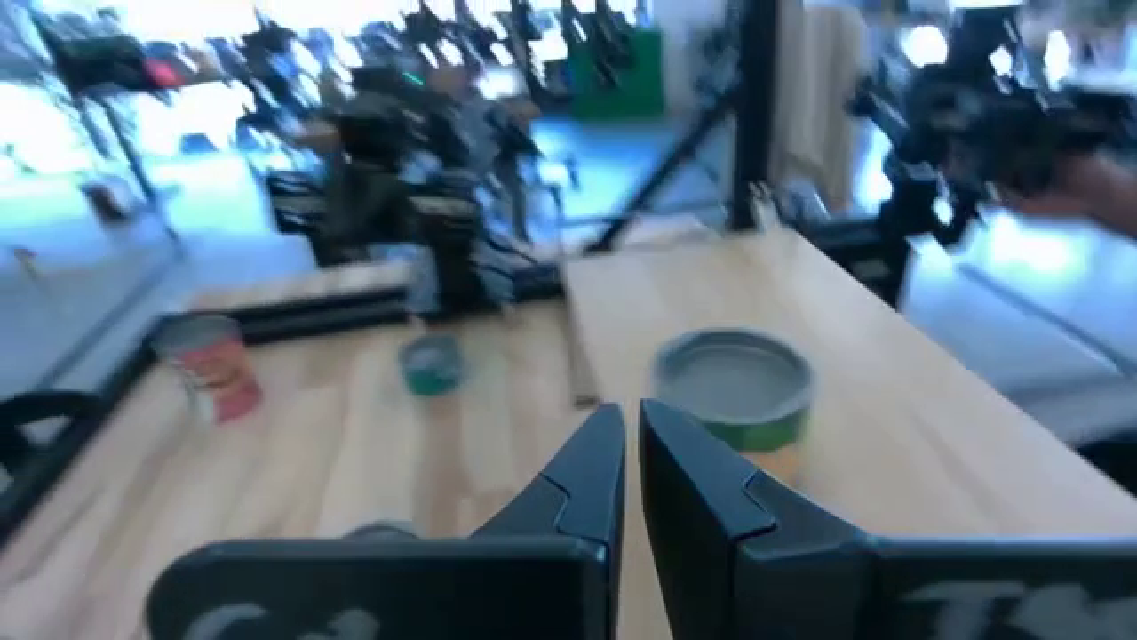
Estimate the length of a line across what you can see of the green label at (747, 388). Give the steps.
Physical size: about 6.5 cm
Endpoints: (673, 341), (803, 424)
Size in the image = sqrt((803 - 673)^2 + (424 - 341)^2) = 154 px
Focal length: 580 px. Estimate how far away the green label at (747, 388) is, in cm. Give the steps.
Distance from the camera = focal length * physical size / size in the image = 580 * 6.5 / 154 = 24.5 cm
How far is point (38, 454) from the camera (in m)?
0.521
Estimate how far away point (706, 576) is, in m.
0.067
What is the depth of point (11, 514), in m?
0.466
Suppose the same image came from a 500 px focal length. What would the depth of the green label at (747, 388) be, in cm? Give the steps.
Distance from the camera = focal length * physical size / size in the image = 500 * 6.5 / 154 = 21.1 cm
